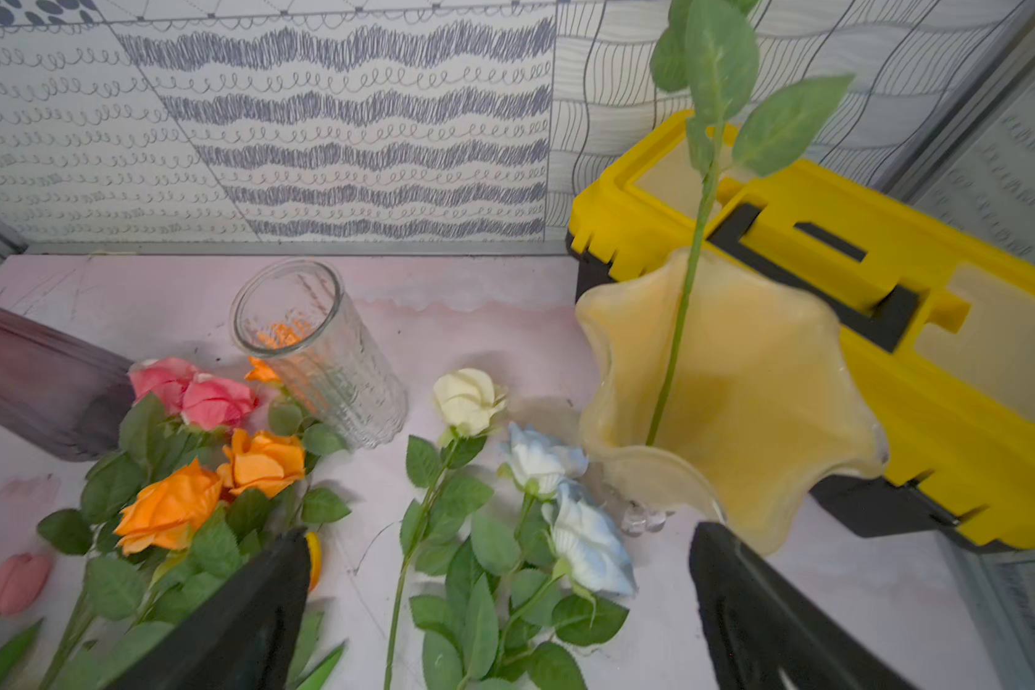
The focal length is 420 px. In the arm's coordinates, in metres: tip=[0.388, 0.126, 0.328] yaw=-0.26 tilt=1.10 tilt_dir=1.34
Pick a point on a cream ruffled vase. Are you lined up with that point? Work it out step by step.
Cream ruffled vase: pixel (743, 384)
Going straight down, the gripper lands at: (515, 613)
Error right in the picture ≈ 0.150 m
Error up in the picture ≈ 0.109 m
Picture right, in the arm's axes = (cos(yaw), sin(yaw)) = (cos(-0.26), sin(-0.26)) = (0.966, -0.257)
Picture up, in the arm's axes = (-sin(yaw), cos(yaw)) = (0.257, 0.966)
Move = error right × picture right + error up × picture up = 0.150 × (0.966, -0.257) + 0.109 × (0.257, 0.966) = (0.173, 0.067) m
Target = tip + move = (0.388, 0.126) + (0.173, 0.067) = (0.561, 0.193) m
Distance to move = √(0.173² + 0.067²) = 0.186 m
Lined up (within 0.02 m)? 0.186 ≥ 0.02, so no
